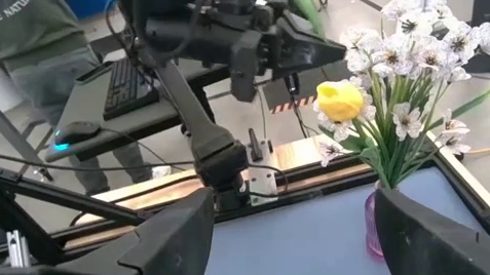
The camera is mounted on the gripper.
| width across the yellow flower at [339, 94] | 0.038m |
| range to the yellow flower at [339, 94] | 0.275m |
